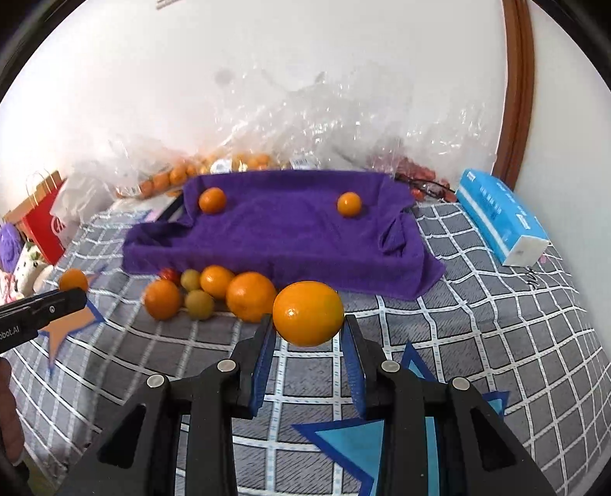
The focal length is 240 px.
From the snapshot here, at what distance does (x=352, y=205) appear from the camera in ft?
0.974

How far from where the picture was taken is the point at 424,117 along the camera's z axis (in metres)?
0.413

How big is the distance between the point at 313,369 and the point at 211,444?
0.135 metres

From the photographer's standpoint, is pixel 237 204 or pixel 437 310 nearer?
pixel 437 310

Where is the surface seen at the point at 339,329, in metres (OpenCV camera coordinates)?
(0.016, 0.038, 0.106)

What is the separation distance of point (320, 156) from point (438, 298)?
0.949 feet

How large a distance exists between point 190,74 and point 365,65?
0.375m

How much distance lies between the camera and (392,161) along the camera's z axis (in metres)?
0.349

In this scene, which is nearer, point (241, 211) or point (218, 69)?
point (241, 211)

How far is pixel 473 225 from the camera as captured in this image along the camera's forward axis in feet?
0.885

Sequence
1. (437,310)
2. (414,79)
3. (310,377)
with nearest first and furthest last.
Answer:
(310,377), (437,310), (414,79)

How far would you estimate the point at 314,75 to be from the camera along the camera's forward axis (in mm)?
389

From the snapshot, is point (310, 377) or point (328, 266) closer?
point (310, 377)

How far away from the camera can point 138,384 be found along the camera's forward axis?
13.9 centimetres

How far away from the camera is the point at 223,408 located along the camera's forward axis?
0.054 meters

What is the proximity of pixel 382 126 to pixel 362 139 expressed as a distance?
0.129 ft

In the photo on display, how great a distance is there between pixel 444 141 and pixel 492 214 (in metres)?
0.209

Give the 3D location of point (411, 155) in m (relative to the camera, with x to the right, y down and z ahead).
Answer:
(0.206, -0.184, 0.412)

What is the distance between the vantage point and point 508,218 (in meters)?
0.211

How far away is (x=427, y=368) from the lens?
15.2 centimetres

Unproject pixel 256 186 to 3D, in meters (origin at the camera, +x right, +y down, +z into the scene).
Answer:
(-0.079, -0.100, 0.374)

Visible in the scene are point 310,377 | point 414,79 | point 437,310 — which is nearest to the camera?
point 310,377

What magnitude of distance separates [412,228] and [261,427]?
0.231 meters
